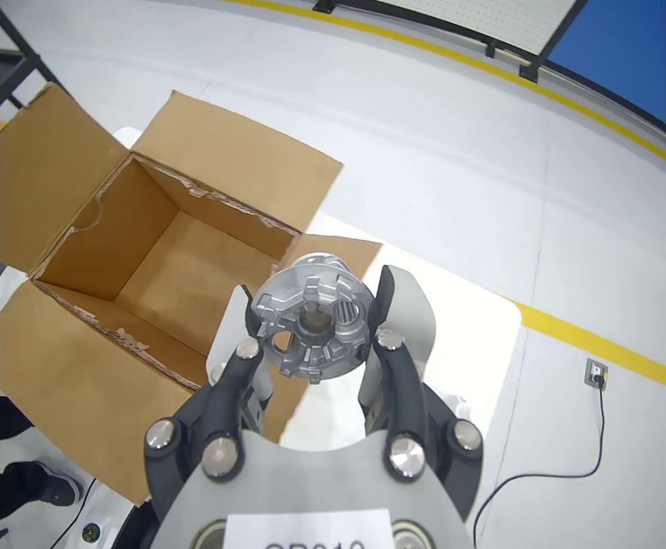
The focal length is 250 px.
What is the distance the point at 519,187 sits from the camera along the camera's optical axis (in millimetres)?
1311

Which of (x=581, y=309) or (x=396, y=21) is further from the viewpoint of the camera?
(x=396, y=21)

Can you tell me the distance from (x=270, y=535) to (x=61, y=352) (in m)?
0.378

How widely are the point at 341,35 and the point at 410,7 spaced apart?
497 millimetres

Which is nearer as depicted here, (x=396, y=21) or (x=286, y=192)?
(x=286, y=192)

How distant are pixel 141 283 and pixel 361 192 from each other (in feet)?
3.474

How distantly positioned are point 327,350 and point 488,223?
4.686 feet

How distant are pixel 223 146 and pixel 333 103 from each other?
54.83 inches

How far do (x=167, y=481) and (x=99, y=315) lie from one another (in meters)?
0.386

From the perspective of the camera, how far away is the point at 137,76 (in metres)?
1.468

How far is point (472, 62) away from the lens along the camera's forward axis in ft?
5.270

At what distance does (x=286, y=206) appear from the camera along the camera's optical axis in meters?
0.345

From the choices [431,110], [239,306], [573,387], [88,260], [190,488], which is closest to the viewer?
[190,488]

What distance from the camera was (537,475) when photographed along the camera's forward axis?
870 mm

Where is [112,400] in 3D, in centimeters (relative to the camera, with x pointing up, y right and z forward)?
(-13.9, -23.0, 26.3)

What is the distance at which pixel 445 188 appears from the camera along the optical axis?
50.96 inches

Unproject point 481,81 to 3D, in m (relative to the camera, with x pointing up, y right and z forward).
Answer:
(1.256, 1.037, 1.550)

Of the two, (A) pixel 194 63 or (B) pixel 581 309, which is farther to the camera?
(A) pixel 194 63

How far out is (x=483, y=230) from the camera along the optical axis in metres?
1.226

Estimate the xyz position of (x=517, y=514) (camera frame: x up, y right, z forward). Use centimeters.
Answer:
(-89.1, 71.1, 82.8)

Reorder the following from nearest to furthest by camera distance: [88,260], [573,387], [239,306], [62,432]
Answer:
1. [239,306]
2. [62,432]
3. [88,260]
4. [573,387]

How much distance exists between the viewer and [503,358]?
444mm

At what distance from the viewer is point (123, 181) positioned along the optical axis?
1.221ft
